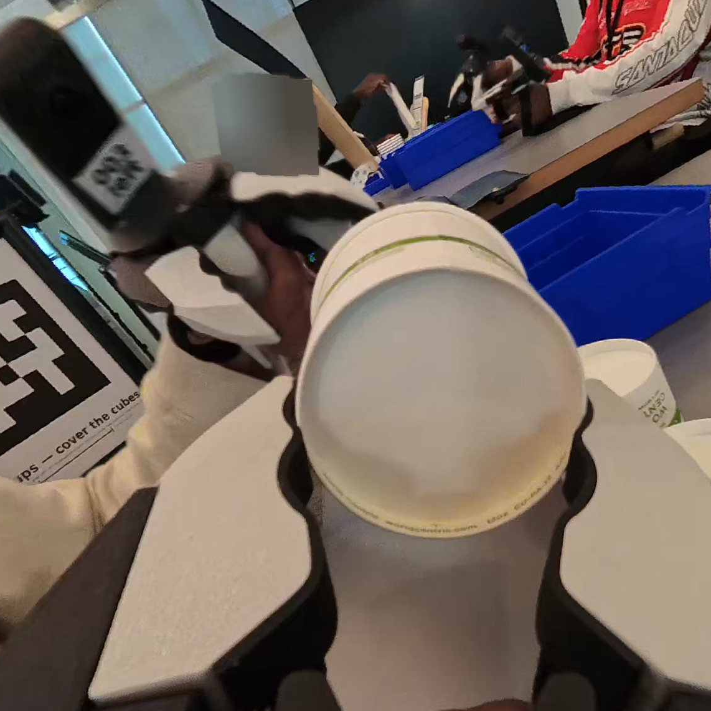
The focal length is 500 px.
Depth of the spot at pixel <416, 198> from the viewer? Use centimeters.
130.7 cm or so.
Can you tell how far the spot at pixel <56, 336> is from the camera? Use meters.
Around 0.688 m.
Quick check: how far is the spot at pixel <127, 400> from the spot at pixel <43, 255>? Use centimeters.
Close to 19.6 cm.
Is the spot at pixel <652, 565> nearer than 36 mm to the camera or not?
no
